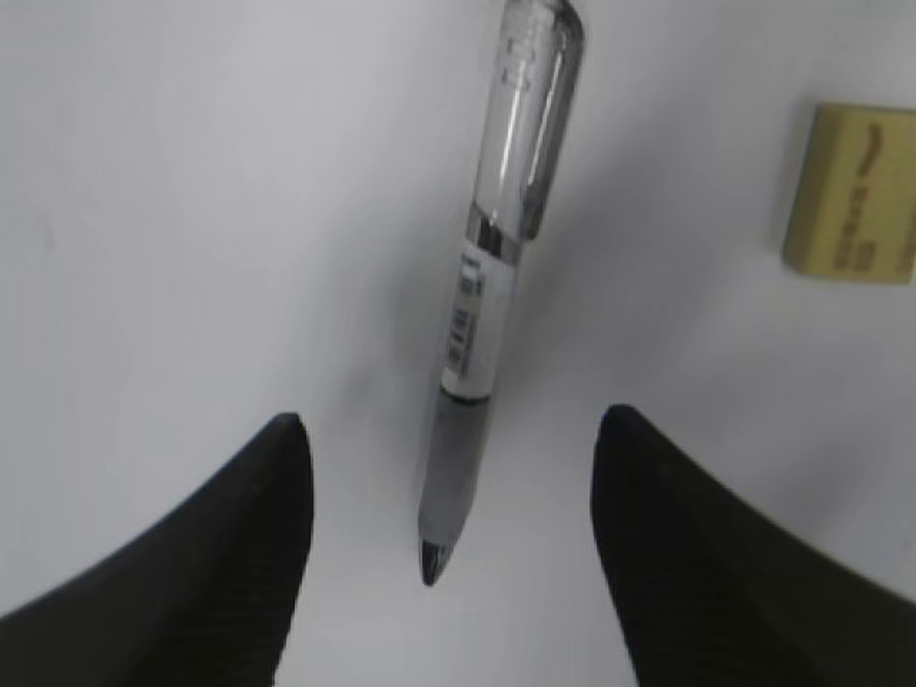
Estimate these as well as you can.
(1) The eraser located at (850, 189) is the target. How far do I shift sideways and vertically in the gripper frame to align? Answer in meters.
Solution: 0.073 meters right / 0.041 meters up
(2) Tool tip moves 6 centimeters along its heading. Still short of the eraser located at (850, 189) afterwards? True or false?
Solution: false
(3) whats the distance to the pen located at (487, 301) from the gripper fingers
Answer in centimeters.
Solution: 3.5 centimeters
